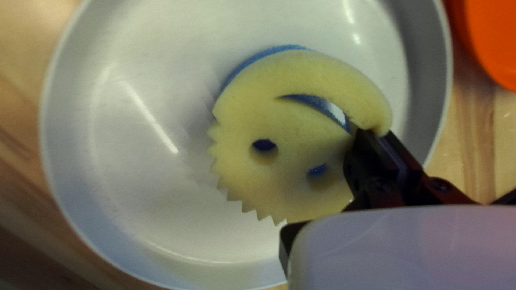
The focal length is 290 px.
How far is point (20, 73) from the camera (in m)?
0.146
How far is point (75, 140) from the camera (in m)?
0.160
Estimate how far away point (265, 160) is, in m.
0.159
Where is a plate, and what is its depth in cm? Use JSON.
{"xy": [135, 215], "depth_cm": 19.4}
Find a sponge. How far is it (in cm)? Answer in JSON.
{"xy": [290, 118], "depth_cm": 14.2}
